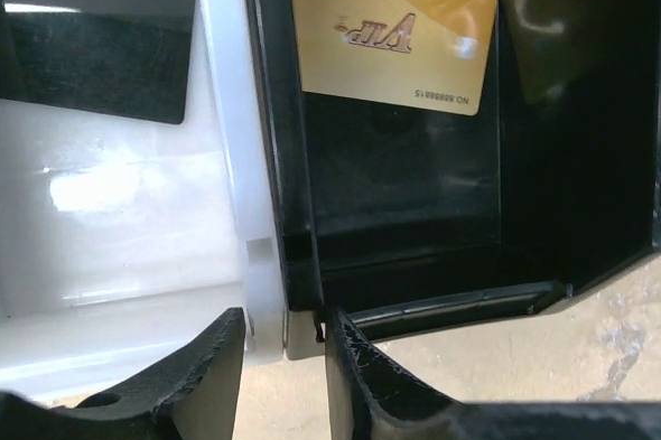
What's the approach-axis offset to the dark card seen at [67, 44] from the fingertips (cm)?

9.4cm

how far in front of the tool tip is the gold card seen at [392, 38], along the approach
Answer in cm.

10.8cm

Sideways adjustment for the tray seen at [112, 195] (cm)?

7.8cm to the left

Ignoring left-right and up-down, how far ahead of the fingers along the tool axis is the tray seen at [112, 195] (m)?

0.063m

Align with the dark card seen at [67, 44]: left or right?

Left

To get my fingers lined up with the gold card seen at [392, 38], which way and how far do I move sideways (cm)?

4.5cm to the right

